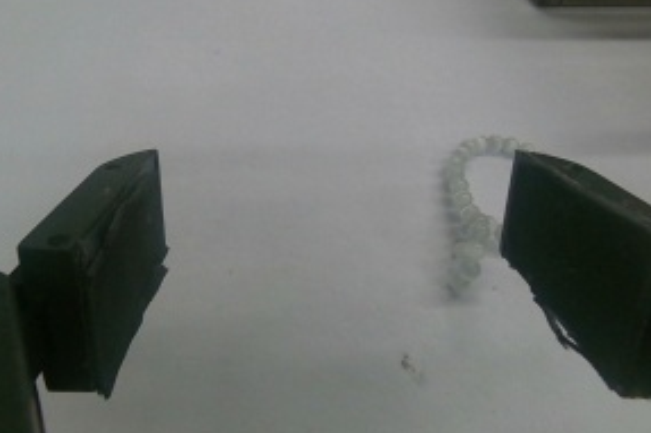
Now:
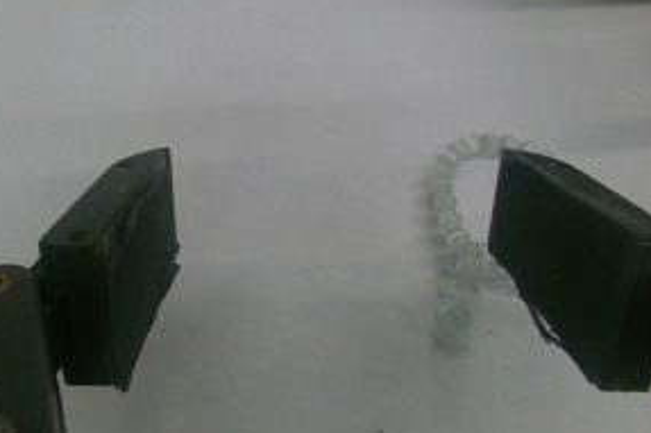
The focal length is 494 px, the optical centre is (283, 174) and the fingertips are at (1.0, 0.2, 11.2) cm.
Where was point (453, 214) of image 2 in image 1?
[465, 194]
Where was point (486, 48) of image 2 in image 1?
[493, 69]
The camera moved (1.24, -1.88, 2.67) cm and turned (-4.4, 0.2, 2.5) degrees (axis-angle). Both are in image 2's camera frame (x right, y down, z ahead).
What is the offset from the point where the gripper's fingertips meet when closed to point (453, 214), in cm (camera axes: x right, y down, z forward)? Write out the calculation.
In image 1: (465, 194)
Lens distortion: small
Without the rotation = (465, 194) rotated by (4.4, -0.2, -2.5) degrees = (463, 148)
Disparity in y = 148 − 214 = -66 px
Pixels from centre = 148 − 174 = -26 px
Depth = (focal length × move down − pixels from centre × move ahead) ÷ disparity = (494 × (-1.88) − (-26) × 2.67) ÷ (-66) = (-928.72 − (-69.42)) ÷ (-66) = -859.3 ÷ (-66) = 13.0 cm
Right of the camera = (x − centre x) × depth ÷ focal length = (453 − 283) × 13.0 ÷ 494 = 4.5 cm
Down from the camera = (y − centre y) × depth ÷ focal length = (214 − 174) × 13.0 ÷ 494 = 1.1 cm
From the fingertips = (right, down, depth) − fingertips = (4.5, 1.1, 13.0) − (1.0, 0.2, 11.2) = (3.5, 0.9, 1.8) cm
Would closing now pinch that exact spot? maybe
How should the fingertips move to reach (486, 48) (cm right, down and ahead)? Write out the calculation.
In image 1: (493, 69)
Lens distortion: small
Without the rotation = (493, 69) rotated by (4.4, -0.2, -2.5) degrees = (490, 20)
Disparity in y = 20 − 48 = -28 px
Pixels from centre = 20 − 174 = -154 px
Depth = (focal length × move down − pixels from centre × move ahead) ÷ disparity = (494 × (-1.88) − (-154) × 2.67) ÷ (-28) = (-928.72 − (-411.18)) ÷ (-28) = -517.54 ÷ (-28) = 18.5 cm
Right of the camera = (x − centre x) × depth ÷ focal length = (486 − 283) × 18.5 ÷ 494 = 7.6 cm
Down from the camera = (y − centre y) × depth ÷ focal length = (48 − 174) × 18.5 ÷ 494 = -4.7 cm
From the fingertips = (right, down, depth) − fingertips = (7.6, -4.7, 18.5) − (1.0, 0.2, 11.2) = (6.6, -4.9, 7.3) cm
Would closing now pinch that exact spot? no
